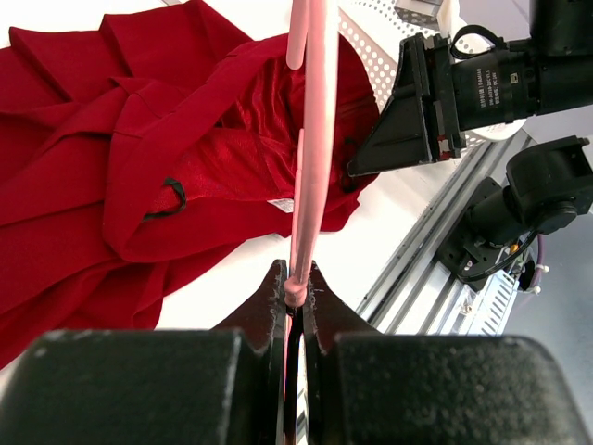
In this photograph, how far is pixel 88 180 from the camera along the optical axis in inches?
11.33

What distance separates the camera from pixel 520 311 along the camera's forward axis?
0.456m

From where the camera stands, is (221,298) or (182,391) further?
(221,298)

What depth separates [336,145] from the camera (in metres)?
0.368

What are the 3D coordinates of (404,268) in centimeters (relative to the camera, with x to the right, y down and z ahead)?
(12.2, 5.0, 42.2)

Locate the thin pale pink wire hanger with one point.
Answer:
[320,93]

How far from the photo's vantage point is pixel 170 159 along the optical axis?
26.6 cm

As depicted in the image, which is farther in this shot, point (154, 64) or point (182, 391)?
point (154, 64)

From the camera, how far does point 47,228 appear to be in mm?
258

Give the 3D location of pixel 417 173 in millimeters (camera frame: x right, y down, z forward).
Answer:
(165, -72, 505)

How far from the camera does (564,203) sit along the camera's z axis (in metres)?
0.370

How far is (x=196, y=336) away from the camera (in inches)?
1.35

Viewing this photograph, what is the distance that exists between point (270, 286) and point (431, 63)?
25.4 cm

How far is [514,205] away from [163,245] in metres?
0.387

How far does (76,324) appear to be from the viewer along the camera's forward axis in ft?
0.840

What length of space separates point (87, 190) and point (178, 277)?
9.9 centimetres

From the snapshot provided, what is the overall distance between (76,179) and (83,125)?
0.169 ft

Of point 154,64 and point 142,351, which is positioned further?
point 154,64
